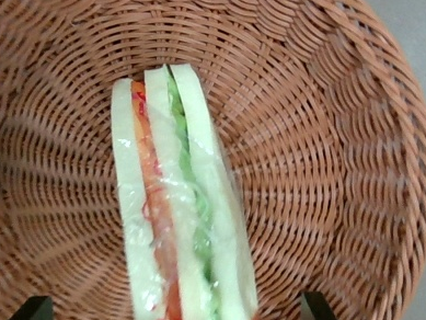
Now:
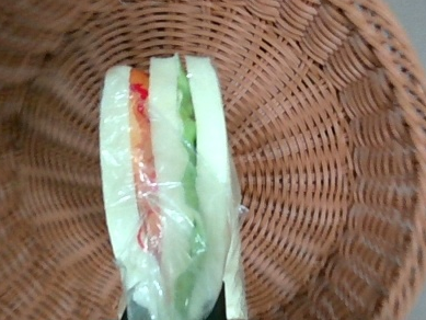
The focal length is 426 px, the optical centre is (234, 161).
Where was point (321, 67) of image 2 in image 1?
[282, 44]
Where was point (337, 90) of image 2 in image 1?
[304, 63]
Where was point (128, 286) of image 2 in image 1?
moved
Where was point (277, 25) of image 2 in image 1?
[229, 12]
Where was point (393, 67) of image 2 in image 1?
[350, 23]
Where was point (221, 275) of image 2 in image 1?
moved
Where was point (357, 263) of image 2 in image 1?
[363, 230]
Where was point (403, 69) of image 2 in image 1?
[361, 23]
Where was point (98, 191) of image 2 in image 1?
[92, 214]
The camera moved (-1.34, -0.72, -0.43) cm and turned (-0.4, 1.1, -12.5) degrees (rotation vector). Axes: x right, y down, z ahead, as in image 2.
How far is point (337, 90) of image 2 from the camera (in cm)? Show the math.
Match in image 1: (304, 63)
Lens distortion: small
Without the rotation = (304, 63) rotated by (0.4, -1.1, 12.5) degrees = (316, 77)
Shift in x = 316 - 337 = -21 px
Pixels from centre = 316 - 234 = 82 px
Depth = (focal length * move right - pixels from centre * move ahead) / shift = (426 * (-1.34) - 82 * (-0.43)) / (-21) = (-570.84 - (-35.26)) / (-21) = -535.58 / (-21) = 25.5 cm
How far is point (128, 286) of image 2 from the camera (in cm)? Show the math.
Match in image 1: it moved, so can't triangulate
Estimated depth ≈ 12.9 cm
